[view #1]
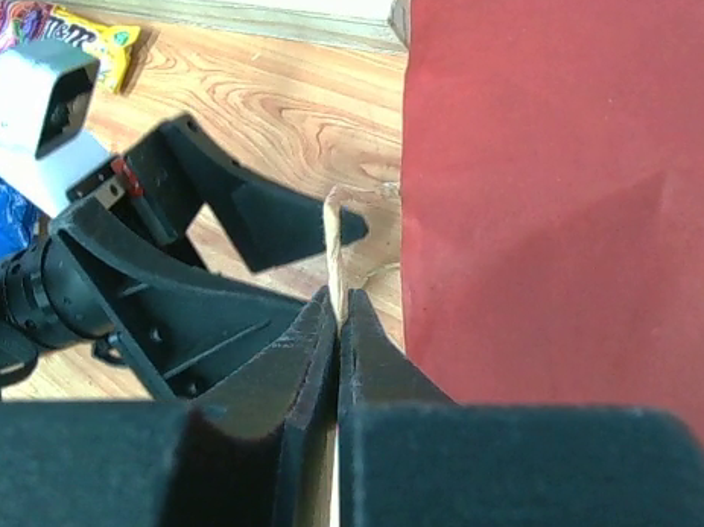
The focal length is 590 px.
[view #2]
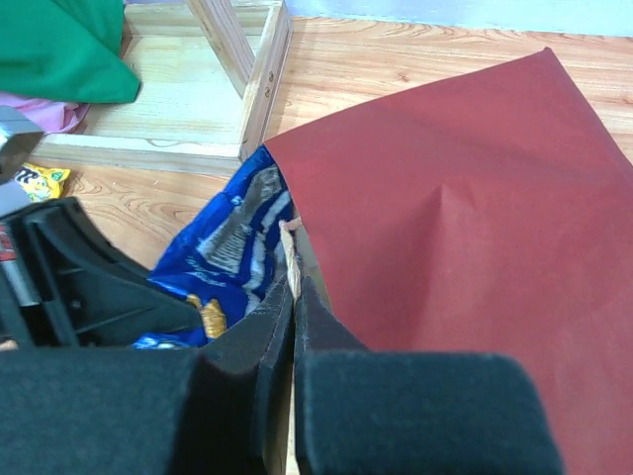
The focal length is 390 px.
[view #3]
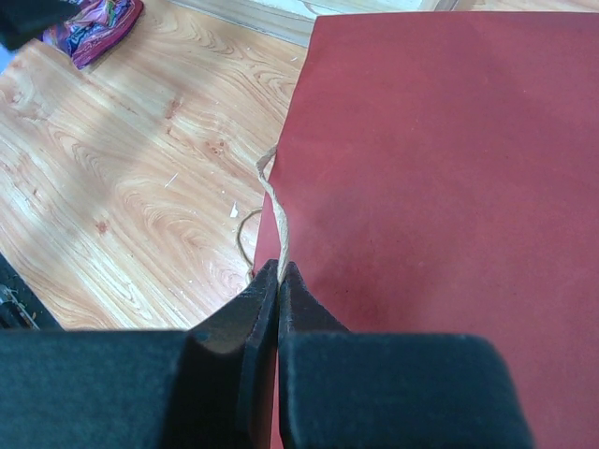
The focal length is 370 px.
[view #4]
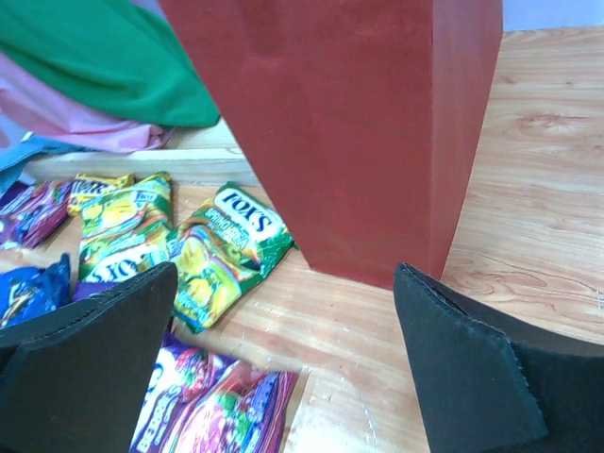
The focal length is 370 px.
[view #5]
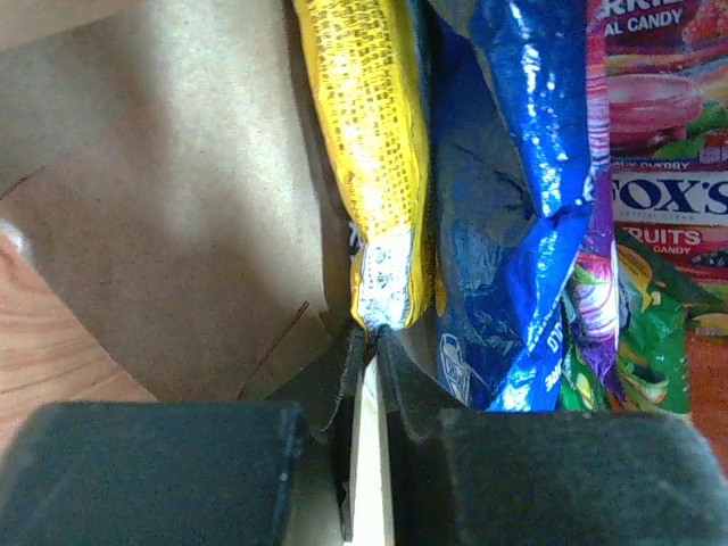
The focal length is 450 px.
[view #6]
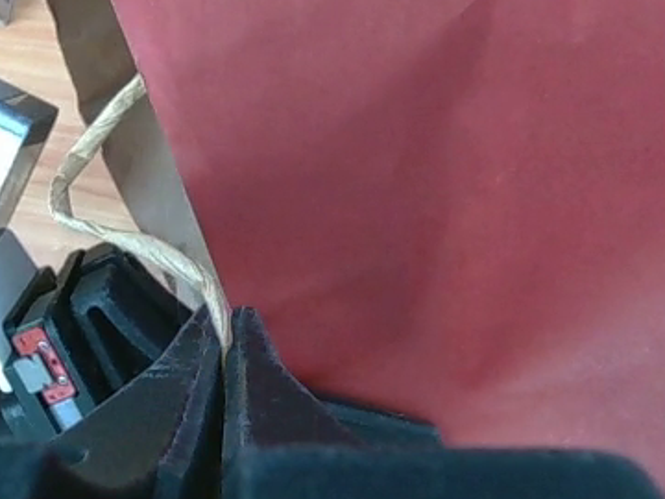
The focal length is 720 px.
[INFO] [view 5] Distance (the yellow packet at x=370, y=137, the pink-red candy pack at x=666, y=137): 0.17 metres
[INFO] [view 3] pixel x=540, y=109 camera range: 0.19 metres
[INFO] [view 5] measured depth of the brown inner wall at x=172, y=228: 0.10 metres
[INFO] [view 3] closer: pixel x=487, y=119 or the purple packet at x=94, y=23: pixel x=487, y=119
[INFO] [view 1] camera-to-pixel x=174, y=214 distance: 0.30 metres
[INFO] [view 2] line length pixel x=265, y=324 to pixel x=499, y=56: 0.50 metres
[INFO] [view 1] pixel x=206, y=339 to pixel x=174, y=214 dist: 0.09 metres
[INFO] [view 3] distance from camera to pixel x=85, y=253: 0.43 metres
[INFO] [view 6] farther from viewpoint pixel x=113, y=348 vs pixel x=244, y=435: pixel x=113, y=348
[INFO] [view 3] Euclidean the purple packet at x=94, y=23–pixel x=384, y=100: 0.48 metres
